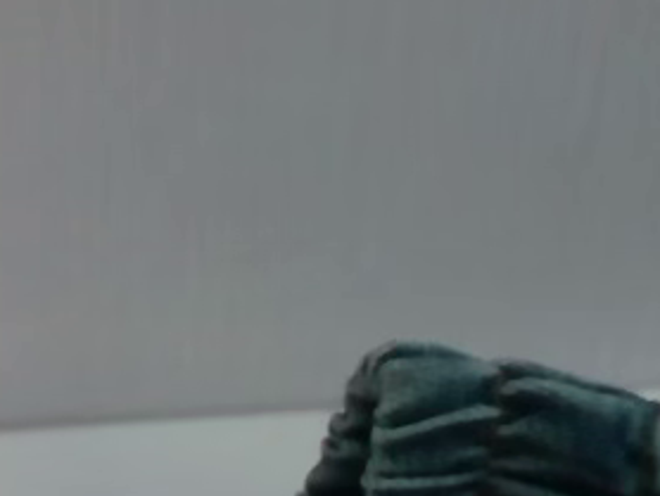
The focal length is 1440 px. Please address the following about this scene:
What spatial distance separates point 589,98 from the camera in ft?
0.982

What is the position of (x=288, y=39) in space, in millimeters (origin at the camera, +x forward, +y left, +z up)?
(279, 8, 40)

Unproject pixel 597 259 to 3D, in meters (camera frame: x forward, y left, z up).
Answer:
(0.323, -0.057, -0.003)

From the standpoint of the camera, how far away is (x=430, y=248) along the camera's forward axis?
313mm

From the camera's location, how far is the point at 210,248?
0.991 ft

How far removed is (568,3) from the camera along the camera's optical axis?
0.286 meters

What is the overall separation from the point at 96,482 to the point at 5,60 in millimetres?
91

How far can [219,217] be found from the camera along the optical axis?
0.298 m

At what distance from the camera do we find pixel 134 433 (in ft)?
1.030

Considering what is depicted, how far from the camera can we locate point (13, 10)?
264mm

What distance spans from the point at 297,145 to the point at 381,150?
0.017 metres

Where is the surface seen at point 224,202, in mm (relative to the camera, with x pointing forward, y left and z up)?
(297, 22, 9)

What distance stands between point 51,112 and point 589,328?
13.2cm

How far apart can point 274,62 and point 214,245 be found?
43 mm

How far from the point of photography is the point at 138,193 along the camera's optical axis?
0.291m

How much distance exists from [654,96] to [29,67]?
12.4 centimetres

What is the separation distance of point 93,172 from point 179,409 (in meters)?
0.065

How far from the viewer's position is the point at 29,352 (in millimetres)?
308
